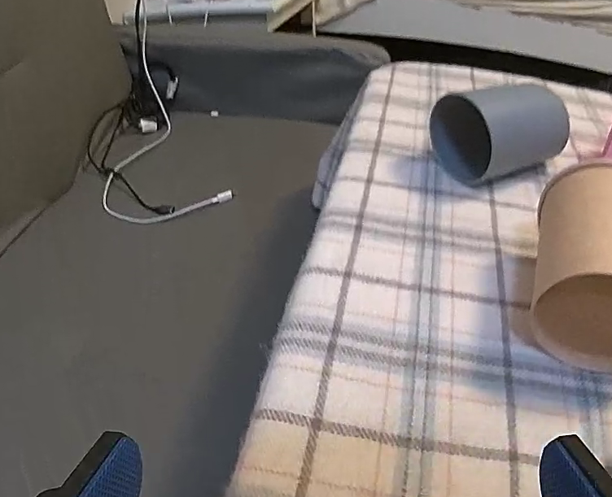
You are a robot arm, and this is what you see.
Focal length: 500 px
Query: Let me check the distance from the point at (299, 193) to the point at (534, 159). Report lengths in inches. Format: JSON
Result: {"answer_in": 15.8}
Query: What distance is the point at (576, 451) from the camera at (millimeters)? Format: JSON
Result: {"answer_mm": 88}
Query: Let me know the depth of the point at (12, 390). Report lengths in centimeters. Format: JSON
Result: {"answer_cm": 47.7}
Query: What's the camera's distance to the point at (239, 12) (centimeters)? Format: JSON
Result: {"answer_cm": 103.5}
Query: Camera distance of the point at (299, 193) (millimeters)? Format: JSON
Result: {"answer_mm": 717}
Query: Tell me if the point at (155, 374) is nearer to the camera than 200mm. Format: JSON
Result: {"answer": false}
